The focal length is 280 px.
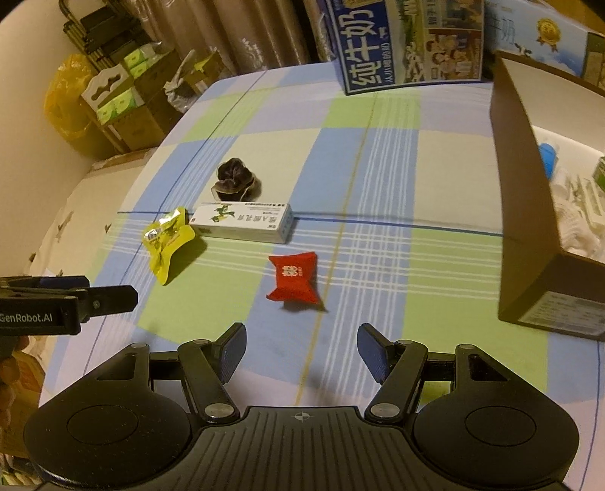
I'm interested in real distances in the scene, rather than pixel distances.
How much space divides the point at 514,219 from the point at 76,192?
1.846 meters

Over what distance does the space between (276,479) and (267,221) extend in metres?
0.276

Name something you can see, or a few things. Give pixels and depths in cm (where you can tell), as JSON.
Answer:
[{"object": "dark hair scrunchie", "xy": [235, 181], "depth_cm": 33.4}, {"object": "yellow snack packet", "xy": [166, 240], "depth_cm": 33.5}, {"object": "red candy packet", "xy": [297, 278], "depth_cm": 25.6}, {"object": "yellow bag", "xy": [64, 102]}, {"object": "brown cardboard box", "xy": [526, 212], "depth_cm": 17.4}, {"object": "blue milk carton case", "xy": [408, 42], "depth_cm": 33.4}]

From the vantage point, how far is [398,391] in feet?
0.216

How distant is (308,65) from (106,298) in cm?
64.0

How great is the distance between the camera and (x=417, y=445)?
0.046 metres

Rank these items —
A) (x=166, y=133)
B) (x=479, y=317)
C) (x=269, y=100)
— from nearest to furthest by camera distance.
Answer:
(x=479, y=317) < (x=269, y=100) < (x=166, y=133)

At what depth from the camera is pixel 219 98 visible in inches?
22.04

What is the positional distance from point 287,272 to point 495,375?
20.8cm

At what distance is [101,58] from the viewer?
40.11 inches

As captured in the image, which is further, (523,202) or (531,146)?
(523,202)

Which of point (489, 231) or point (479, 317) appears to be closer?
point (479, 317)

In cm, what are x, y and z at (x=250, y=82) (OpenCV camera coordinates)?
(-12.1, -42.2, 56.7)

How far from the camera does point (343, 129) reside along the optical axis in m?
0.385

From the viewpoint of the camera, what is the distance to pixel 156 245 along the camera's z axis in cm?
35.4

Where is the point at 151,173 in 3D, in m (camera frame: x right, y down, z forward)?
(-0.287, -0.168, 0.469)

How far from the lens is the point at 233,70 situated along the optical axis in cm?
141.1

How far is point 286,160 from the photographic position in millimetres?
379
